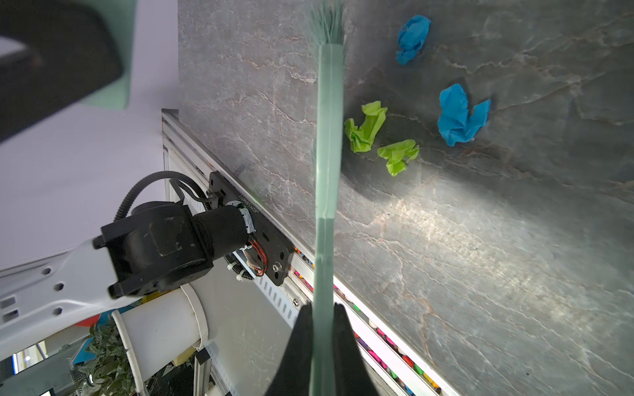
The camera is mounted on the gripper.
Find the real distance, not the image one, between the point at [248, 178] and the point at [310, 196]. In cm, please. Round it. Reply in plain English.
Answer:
The point at [248, 178] and the point at [310, 196] are 12 cm apart.
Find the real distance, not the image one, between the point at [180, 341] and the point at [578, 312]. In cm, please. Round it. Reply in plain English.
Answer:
The point at [180, 341] and the point at [578, 312] are 66 cm apart.
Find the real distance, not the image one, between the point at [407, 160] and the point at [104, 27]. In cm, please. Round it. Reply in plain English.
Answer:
The point at [407, 160] and the point at [104, 27] are 17 cm apart.
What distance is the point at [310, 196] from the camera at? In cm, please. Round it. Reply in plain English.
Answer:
Seen from the camera, the point at [310, 196] lies at a depth of 25 cm.
